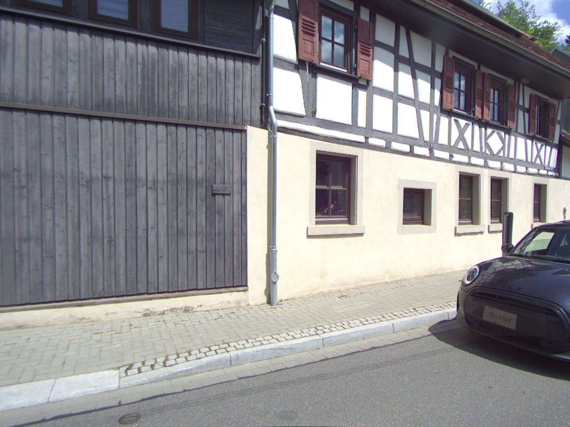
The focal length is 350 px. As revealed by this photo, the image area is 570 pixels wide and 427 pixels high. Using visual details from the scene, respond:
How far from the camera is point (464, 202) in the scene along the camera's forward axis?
887 cm

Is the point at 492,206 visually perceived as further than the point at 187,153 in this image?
Yes

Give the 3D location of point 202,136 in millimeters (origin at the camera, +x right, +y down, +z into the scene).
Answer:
(-1134, -1032, 4947)

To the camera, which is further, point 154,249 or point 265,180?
point 265,180

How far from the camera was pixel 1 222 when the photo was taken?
420 centimetres

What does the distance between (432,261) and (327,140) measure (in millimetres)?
3577

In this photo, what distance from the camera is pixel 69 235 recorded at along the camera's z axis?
14.5ft

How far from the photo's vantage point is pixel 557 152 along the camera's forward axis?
1193 cm

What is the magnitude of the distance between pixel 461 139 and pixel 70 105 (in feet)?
26.8

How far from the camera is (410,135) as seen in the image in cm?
741

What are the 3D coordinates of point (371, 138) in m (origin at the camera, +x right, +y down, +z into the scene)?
(1.67, -1.39, 6.74)

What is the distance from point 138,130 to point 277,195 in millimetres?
2095

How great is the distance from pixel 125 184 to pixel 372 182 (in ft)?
13.6

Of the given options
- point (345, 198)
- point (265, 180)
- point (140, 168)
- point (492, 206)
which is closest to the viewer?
point (140, 168)

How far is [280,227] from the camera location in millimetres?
5497

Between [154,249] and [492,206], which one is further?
[492,206]

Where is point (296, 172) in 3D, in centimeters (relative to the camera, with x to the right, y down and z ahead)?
(18, -64, 560)

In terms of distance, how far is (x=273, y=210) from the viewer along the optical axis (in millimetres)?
5335

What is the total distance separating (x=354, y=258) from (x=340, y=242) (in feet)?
1.46

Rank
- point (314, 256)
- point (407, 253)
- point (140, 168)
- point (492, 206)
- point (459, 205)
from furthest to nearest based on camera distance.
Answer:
point (492, 206) → point (459, 205) → point (407, 253) → point (314, 256) → point (140, 168)

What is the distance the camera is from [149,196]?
4.71 m

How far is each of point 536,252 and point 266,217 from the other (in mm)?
3809

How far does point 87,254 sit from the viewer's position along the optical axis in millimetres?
4486
